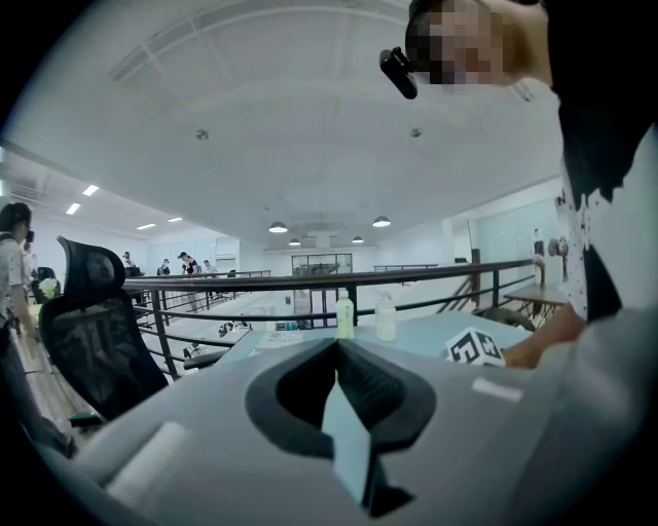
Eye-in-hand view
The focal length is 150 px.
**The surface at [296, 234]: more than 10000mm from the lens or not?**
No.

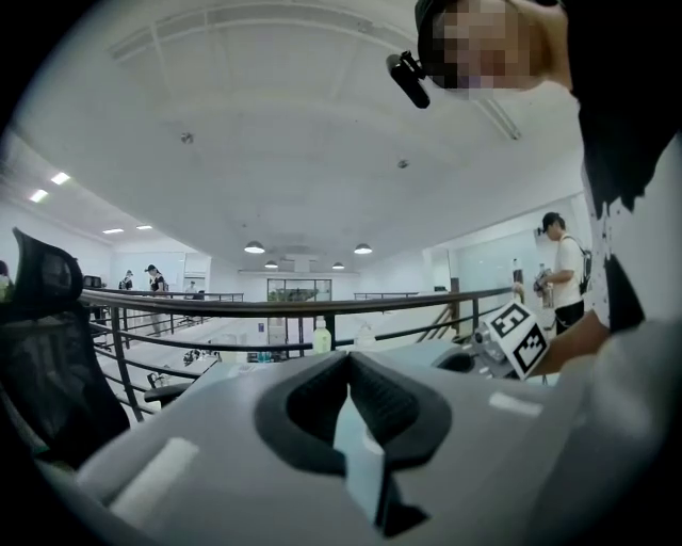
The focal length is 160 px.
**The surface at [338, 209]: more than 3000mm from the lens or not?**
Yes.

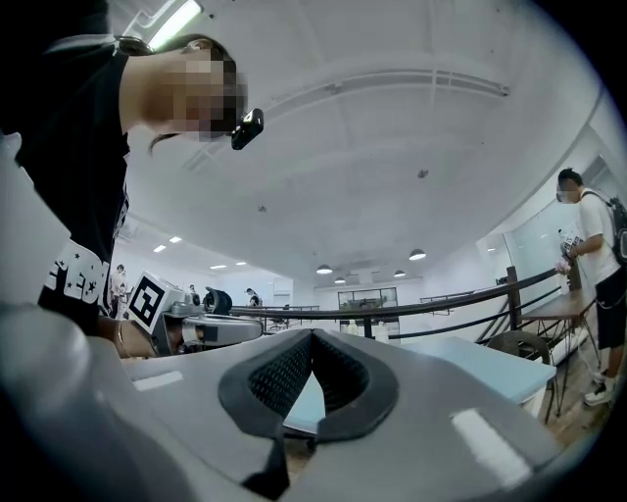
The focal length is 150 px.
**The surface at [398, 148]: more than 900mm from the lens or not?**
Yes.

